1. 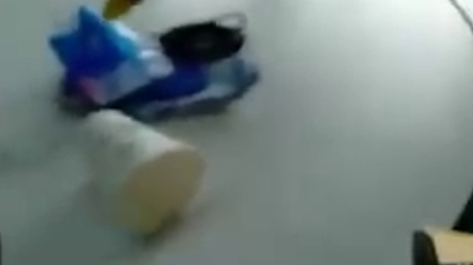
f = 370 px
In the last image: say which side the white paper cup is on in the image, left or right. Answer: left
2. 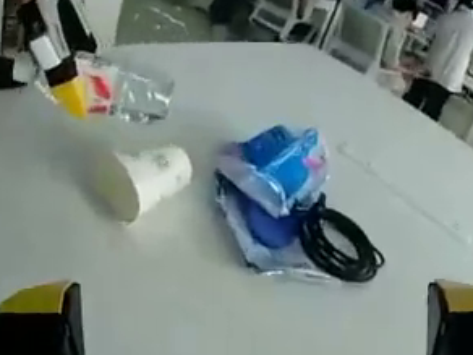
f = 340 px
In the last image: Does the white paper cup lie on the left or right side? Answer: left
